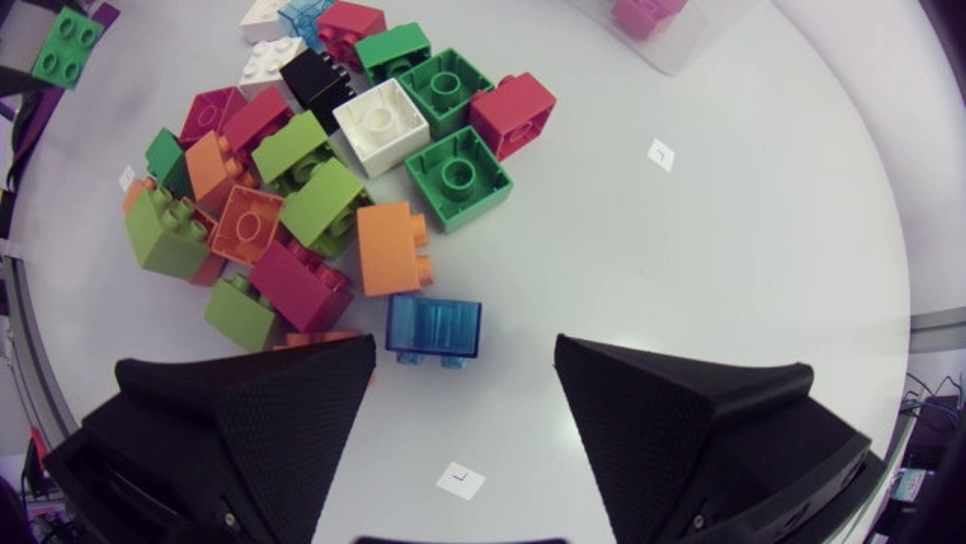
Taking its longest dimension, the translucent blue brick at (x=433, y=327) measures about 1.2 inches.
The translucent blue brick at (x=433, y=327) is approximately 0.7 inches in width.
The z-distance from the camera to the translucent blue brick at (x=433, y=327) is 4.5 inches.
